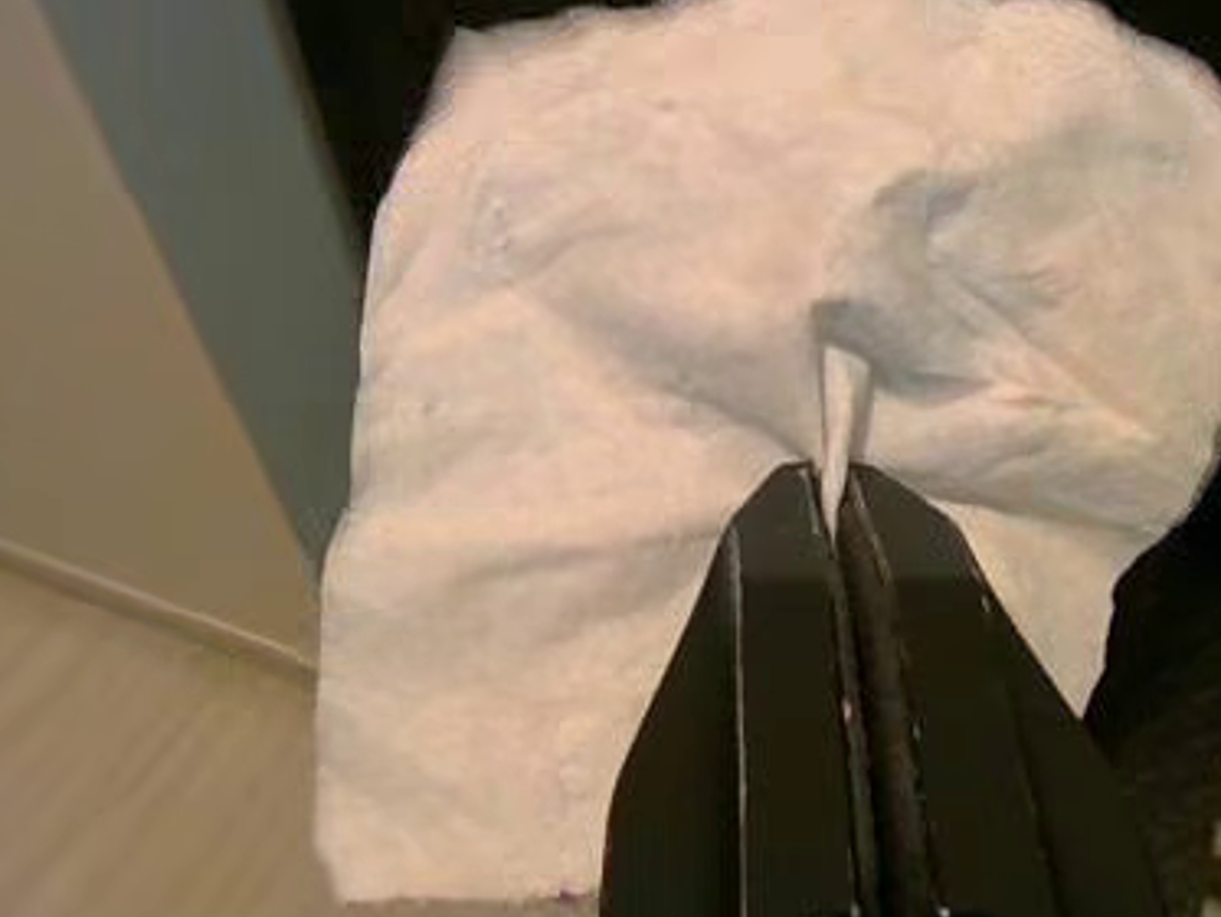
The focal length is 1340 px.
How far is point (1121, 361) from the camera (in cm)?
12.8
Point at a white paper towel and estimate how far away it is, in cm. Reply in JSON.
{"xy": [757, 221], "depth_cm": 12.5}
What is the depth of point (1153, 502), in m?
0.13
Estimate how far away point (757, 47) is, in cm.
13.1
